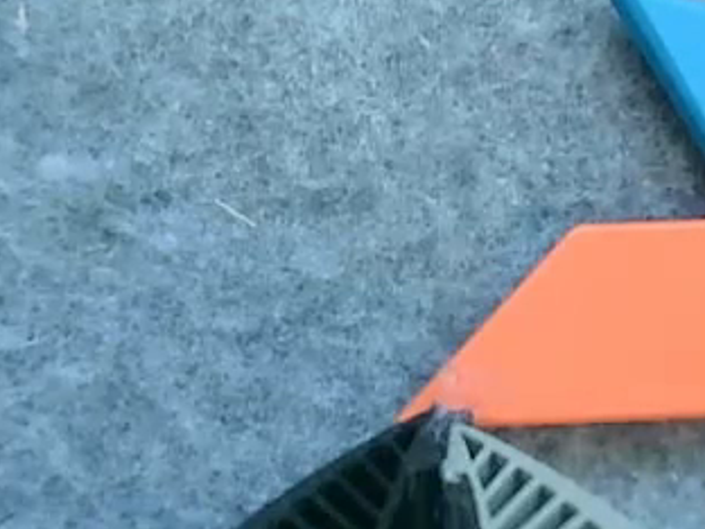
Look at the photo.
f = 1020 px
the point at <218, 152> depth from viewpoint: 14.2 cm
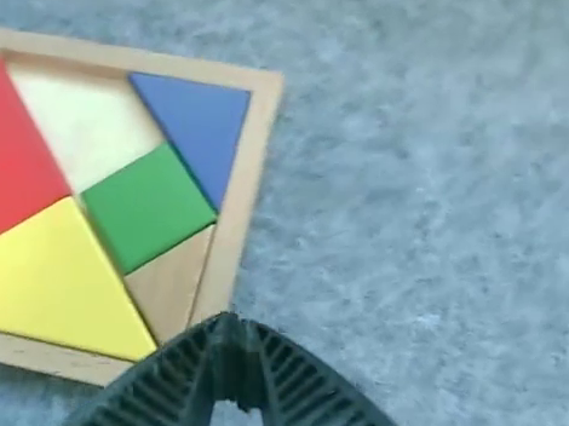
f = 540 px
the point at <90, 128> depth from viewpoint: 20.3 cm
